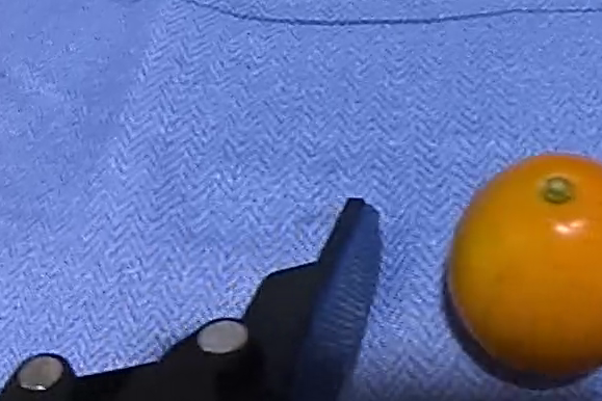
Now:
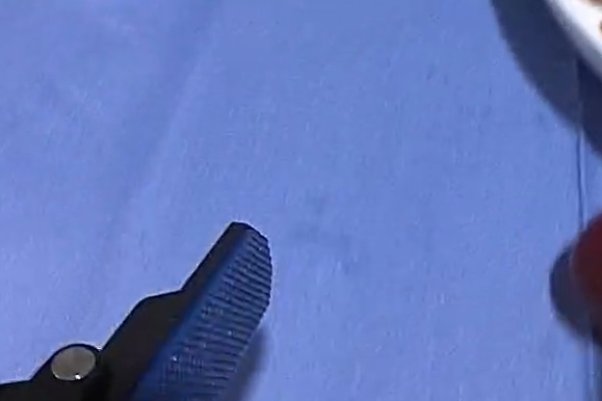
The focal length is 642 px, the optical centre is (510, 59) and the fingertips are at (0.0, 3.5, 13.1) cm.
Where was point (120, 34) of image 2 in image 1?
out of view
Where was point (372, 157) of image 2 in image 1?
[392, 92]
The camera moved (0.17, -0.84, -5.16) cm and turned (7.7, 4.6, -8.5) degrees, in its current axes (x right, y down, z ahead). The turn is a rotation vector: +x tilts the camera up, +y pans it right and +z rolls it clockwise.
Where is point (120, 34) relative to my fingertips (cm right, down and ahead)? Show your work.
In image 1: out of view, so can't triangulate
Estimated depth ≈ 20.5 cm
Right of the camera ≈ -14.4 cm
Down from the camera ≈ -0.9 cm
From the fingertips = (right, down, depth) − fingertips = (-14.4, -0.9, 20.5) − (0.0, 3.5, 13.1) = (-14.4, -4.4, 7.4) cm
Is that point where the fingertips would close? no
